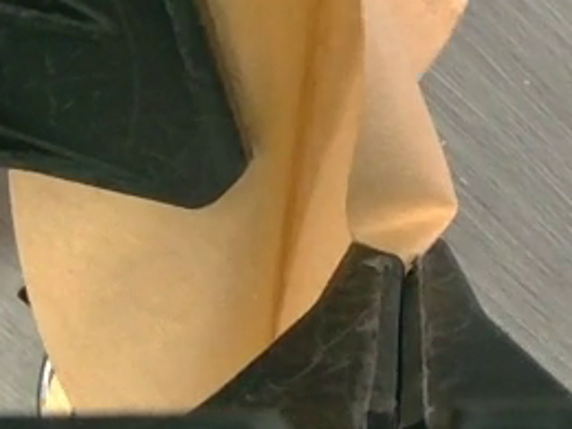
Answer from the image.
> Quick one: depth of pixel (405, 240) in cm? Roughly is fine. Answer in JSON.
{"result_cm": 14}
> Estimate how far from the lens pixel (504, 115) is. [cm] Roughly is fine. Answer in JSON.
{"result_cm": 48}
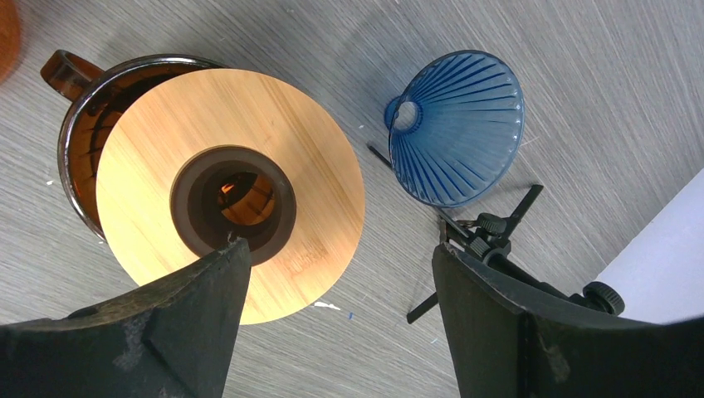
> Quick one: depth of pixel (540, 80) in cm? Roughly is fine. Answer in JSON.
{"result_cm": 31}
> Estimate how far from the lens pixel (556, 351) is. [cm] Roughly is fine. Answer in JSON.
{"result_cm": 6}
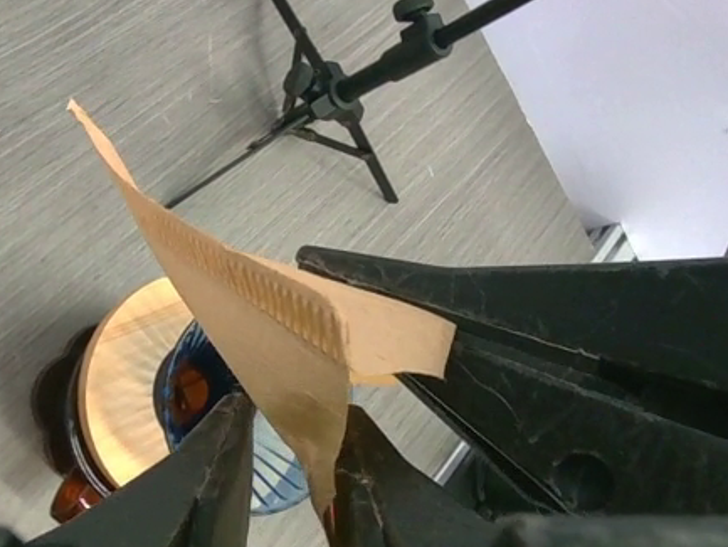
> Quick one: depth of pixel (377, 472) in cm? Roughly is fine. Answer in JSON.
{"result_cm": 10}
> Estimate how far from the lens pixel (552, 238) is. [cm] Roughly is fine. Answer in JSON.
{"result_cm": 70}
